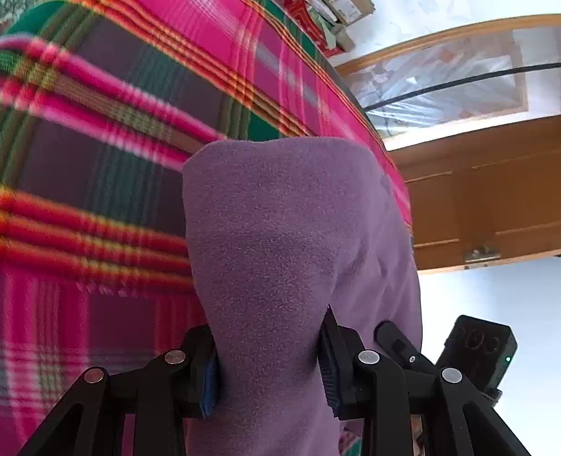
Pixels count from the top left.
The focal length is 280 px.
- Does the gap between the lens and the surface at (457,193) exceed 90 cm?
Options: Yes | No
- Yes
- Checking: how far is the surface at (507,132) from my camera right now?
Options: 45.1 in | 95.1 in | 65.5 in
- 45.1 in
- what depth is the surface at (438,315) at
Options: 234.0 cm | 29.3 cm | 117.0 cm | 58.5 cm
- 117.0 cm
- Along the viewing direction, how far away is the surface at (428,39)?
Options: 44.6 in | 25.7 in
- 44.6 in
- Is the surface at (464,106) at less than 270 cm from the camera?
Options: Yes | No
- Yes
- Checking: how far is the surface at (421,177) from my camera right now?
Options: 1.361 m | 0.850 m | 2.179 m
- 1.361 m
